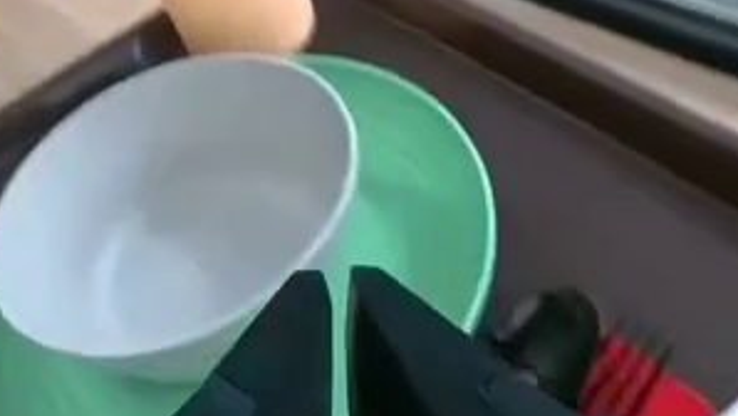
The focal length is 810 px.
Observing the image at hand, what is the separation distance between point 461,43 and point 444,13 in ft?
0.074

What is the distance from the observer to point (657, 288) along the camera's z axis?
33.5cm

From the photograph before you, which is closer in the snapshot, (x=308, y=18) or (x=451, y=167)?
(x=451, y=167)

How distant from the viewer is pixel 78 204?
1.210 ft

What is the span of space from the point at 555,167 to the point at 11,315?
0.250 m

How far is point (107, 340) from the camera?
0.353 metres

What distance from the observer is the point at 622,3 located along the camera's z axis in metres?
0.428

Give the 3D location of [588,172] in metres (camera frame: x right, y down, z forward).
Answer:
(0.098, -0.017, 0.384)

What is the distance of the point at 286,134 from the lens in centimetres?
39.8

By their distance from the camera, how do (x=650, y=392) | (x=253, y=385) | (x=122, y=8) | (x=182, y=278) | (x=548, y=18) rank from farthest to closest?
(x=122, y=8) → (x=548, y=18) → (x=182, y=278) → (x=650, y=392) → (x=253, y=385)

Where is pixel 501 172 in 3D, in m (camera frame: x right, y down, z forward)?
(0.061, -0.018, 0.395)

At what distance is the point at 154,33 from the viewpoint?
52.2 cm

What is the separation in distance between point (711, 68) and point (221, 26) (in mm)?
253

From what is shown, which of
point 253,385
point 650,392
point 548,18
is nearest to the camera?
point 253,385

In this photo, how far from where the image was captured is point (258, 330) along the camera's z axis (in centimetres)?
8.4

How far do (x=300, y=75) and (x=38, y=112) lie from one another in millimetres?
217

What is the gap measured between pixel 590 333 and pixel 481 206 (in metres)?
0.070

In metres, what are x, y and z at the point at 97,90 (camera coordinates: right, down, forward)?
(-0.180, -0.078, 0.511)

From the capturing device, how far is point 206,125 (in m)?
0.398

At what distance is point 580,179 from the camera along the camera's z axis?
381 mm

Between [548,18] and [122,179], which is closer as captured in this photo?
[122,179]

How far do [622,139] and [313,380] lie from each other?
34.3cm
